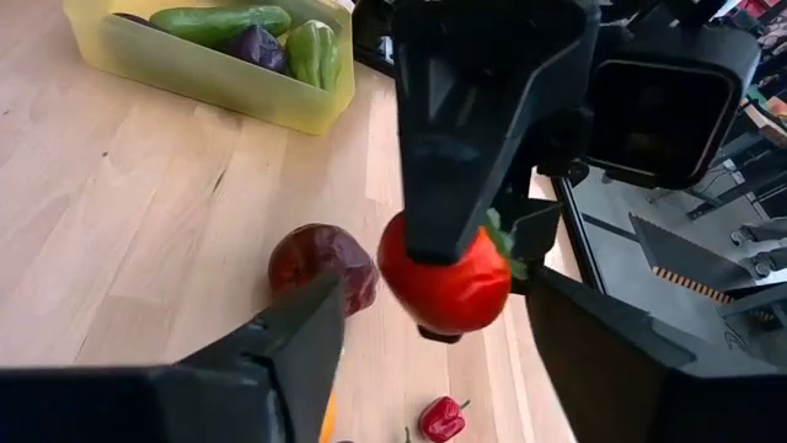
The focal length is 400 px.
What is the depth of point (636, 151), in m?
0.162
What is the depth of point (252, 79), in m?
0.383
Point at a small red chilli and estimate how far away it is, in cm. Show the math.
Pixel: (439, 417)
Edge pixels: (419, 415), (465, 423)
Size in pixels = sqrt((465 - 419)**2 + (423 - 415)**2) = 47 px
Real size ~ 3.8 cm
Distance = focal length * real size / size in pixels = 400 * 3.8 / 47 = 32.3 cm
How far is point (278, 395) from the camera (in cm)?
6.5
